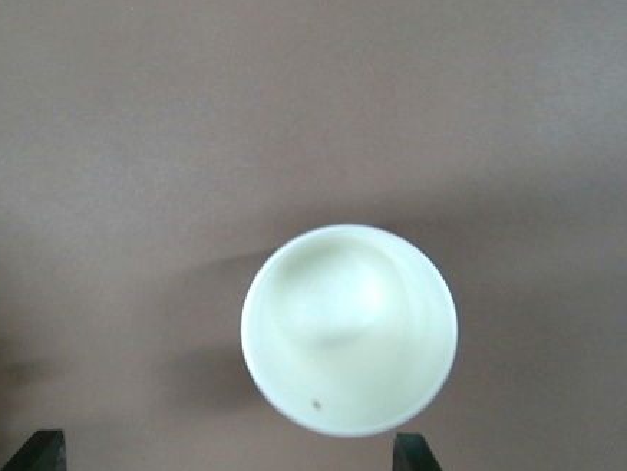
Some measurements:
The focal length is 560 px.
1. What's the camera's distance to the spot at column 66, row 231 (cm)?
approximately 27.0 cm
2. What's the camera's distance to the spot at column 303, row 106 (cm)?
approximately 27.6 cm
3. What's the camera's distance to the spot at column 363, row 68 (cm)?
approximately 27.7 cm
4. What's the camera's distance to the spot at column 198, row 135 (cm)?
approximately 27.2 cm
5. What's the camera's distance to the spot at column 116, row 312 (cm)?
approximately 27.3 cm
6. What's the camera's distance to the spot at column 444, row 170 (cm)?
approximately 28.2 cm
